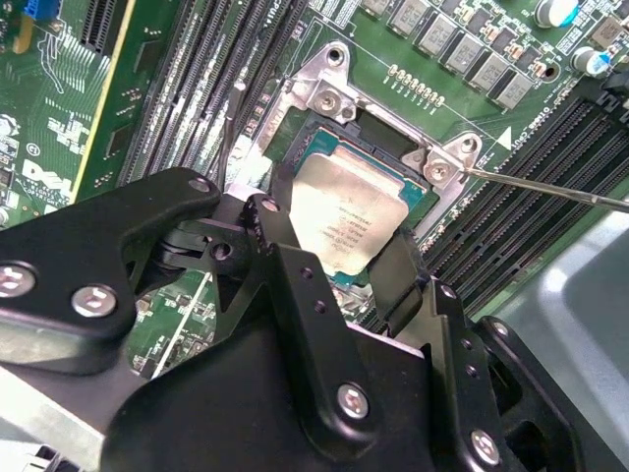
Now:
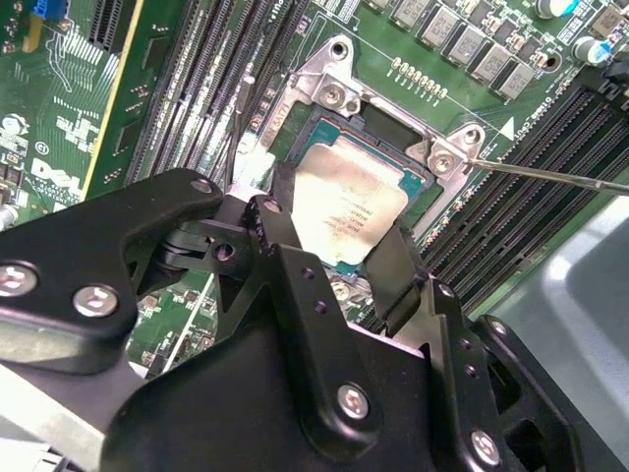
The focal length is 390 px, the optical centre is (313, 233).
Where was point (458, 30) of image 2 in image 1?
[456, 38]
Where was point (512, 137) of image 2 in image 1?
[509, 146]
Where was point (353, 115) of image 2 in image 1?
[348, 122]
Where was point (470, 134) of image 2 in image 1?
[467, 143]
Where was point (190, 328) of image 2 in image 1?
[181, 333]
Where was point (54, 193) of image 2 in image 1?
[45, 195]
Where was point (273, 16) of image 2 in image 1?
[269, 20]
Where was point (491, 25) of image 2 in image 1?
[490, 33]
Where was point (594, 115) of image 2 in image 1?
[592, 126]
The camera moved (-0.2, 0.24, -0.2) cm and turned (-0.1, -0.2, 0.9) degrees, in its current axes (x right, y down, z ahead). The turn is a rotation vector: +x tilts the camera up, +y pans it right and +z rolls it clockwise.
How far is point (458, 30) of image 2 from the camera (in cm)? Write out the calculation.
In image 1: (456, 38)
Lens distortion: small
With the camera's turn undone = (456, 38) rotated by (0.1, 0.2, -0.9) degrees = (455, 35)
Shift in y = 35 - 30 = 5 px, too small to triangulate
Estimated depth ≈ 12.1 cm
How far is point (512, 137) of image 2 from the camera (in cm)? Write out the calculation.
In image 1: (509, 146)
Lens distortion: small
With the camera's turn undone = (509, 146) rotated by (0.1, 0.2, -0.9) degrees = (509, 142)
Shift in y = 142 - 137 = 5 px, too small to triangulate
Estimated depth ≈ 14.1 cm
